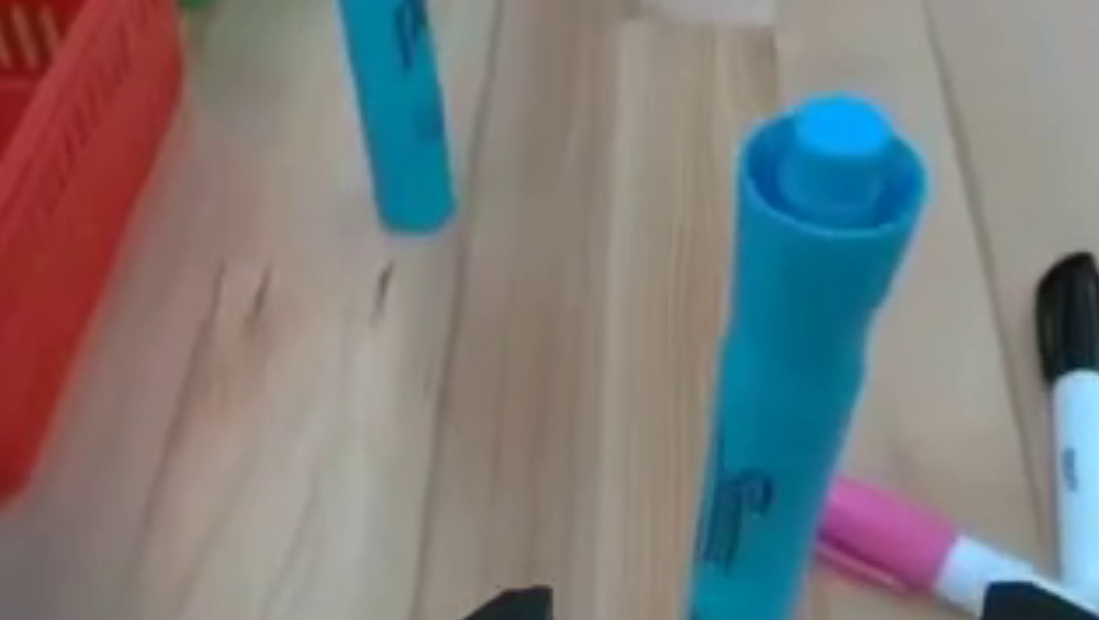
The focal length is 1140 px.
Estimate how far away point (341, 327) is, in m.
0.246
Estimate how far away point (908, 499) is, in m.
0.227
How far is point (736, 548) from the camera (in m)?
0.154
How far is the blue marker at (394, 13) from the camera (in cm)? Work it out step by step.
Physical size ~ 1.6 cm
Edge pixels: (343, 22), (426, 9)
Size in pixels = sqrt((426 - 343)**2 + (22 - 9)**2) = 84 px
Distance from the camera = focal length * physical size / size in pixels = 1140 * 1.6 / 84 = 21.7 cm
